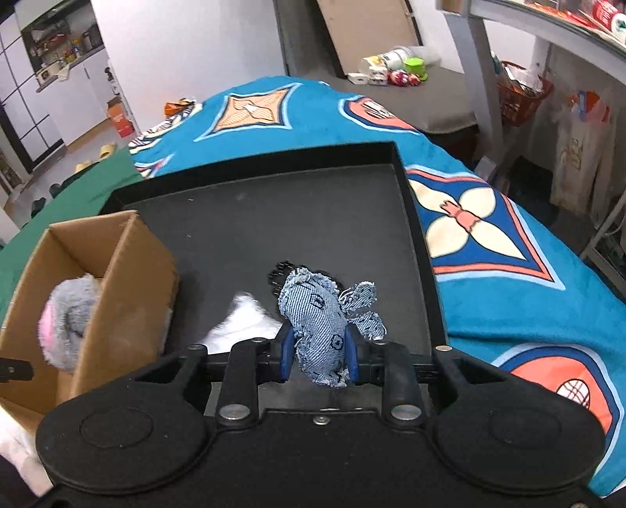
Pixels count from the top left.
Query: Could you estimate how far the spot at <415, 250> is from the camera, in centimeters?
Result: 25.3cm
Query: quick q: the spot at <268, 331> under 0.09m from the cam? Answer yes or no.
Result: No
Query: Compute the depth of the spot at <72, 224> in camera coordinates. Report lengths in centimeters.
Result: 20.2cm
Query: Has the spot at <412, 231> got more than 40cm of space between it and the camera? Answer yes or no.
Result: No
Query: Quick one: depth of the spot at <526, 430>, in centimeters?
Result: 4.1cm
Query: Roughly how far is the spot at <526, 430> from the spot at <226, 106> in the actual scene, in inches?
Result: 24.4in
